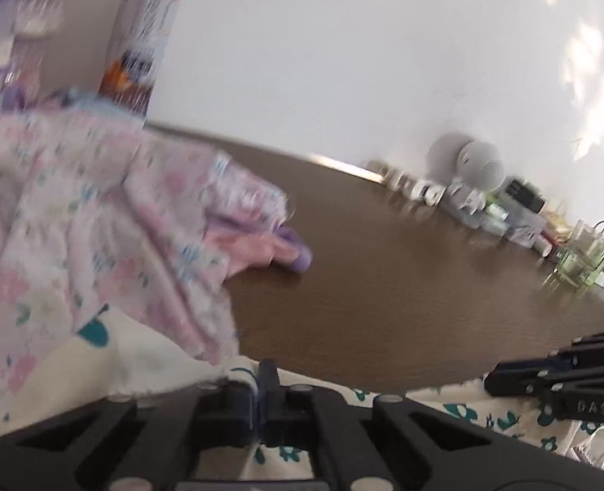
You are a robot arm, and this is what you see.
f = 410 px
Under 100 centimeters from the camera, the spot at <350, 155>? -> yes
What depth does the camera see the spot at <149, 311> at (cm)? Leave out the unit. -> 17.5
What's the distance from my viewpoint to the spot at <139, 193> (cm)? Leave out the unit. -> 22.7
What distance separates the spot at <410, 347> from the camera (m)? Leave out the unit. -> 0.280
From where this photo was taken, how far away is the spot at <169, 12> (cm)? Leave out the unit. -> 36.2
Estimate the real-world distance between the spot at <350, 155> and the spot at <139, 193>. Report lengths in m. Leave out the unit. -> 0.411
